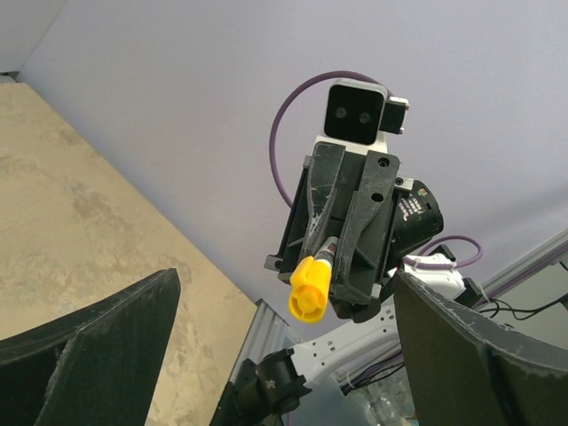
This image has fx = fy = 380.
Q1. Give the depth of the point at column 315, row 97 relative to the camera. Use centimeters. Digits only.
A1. 75.9

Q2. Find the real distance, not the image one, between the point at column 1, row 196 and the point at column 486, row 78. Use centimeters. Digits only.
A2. 84.2

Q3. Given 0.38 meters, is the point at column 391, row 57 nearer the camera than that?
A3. No.

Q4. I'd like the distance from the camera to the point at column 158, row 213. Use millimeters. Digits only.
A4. 872

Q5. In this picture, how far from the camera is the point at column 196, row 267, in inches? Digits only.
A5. 33.2

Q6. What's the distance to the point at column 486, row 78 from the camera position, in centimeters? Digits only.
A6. 68.0

